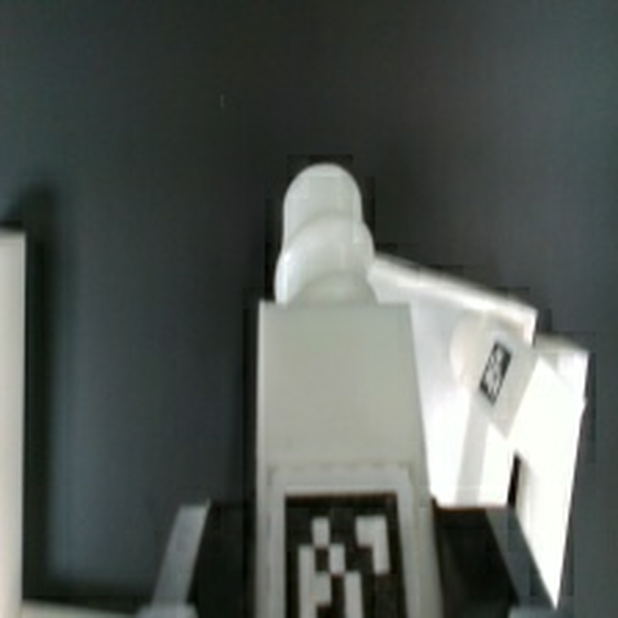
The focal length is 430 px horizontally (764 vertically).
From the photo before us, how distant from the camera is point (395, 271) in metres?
0.300

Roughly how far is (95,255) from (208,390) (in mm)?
89

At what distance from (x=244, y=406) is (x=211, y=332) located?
0.123 ft

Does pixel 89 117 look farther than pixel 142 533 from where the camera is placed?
No

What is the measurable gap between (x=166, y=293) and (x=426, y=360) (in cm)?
18.2

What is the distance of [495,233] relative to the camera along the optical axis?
1.002ft

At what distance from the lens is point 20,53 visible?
27.4 cm

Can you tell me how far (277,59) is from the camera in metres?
0.284

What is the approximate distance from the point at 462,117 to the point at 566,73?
74mm

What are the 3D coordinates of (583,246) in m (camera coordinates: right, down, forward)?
(0.192, -0.023, 0.311)

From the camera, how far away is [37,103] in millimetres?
277

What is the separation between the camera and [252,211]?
0.293 m

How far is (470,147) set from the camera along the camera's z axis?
0.298 meters

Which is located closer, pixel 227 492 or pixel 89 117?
pixel 89 117

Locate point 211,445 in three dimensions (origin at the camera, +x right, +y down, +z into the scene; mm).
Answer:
(-73, 57, 309)

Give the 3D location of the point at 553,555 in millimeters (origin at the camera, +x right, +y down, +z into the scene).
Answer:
(167, 99, 306)

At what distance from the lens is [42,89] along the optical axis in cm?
27.7

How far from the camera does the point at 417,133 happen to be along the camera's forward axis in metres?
0.295

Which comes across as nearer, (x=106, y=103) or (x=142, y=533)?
(x=106, y=103)

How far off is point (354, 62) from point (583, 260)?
18.2cm

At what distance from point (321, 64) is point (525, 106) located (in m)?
0.140
